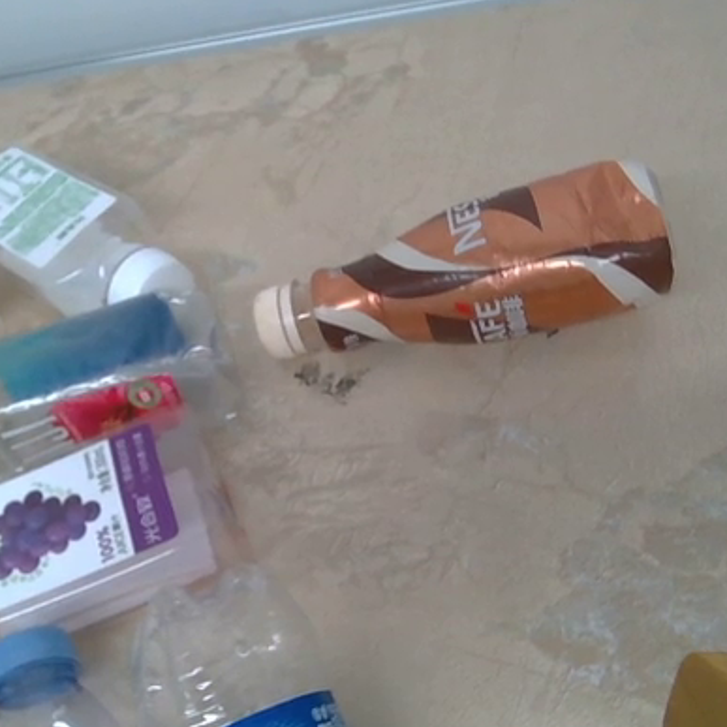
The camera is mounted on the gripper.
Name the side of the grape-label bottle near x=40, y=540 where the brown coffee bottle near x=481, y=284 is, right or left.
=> right
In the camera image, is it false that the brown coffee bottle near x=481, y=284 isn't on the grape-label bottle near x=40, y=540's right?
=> yes
